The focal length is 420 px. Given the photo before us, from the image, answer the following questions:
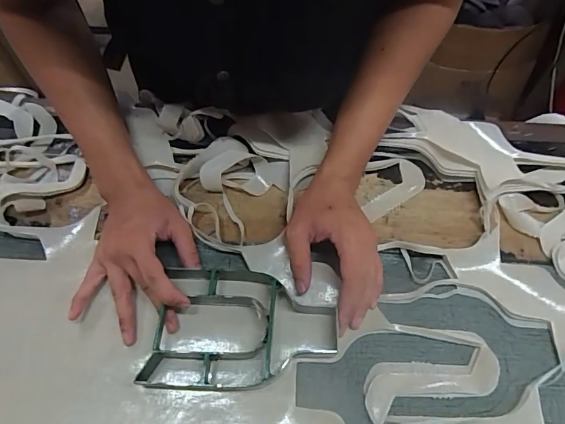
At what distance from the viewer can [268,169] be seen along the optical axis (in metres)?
0.511

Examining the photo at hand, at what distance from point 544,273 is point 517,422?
0.509 feet

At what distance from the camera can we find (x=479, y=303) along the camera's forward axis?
0.440 m

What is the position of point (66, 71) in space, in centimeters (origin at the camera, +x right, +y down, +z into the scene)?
(-22.9, -14.9, 44.4)

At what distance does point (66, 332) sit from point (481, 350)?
41.3 cm

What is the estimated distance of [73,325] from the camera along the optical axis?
42.6 cm

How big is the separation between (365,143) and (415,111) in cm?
11.4

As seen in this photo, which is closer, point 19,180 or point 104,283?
point 104,283

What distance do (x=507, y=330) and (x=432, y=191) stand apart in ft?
0.565

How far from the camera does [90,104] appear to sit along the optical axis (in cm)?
45.2

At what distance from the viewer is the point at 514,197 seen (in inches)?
19.21

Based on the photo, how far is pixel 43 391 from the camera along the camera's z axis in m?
0.399

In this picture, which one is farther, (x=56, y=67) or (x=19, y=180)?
(x=19, y=180)

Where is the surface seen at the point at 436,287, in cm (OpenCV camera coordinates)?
(16.4, 8.0, 44.5)

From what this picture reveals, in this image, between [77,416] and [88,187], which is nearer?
[77,416]

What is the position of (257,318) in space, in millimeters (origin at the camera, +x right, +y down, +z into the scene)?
(-25, 108, 428)

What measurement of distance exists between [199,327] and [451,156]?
347mm

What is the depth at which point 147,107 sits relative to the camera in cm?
52.8

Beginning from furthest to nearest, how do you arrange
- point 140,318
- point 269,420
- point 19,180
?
point 19,180 > point 140,318 > point 269,420

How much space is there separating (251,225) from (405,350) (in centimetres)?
21.4

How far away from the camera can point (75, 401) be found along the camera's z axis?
39.7 centimetres

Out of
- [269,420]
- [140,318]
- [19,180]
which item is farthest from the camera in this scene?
[19,180]

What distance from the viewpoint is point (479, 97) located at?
1.664 meters
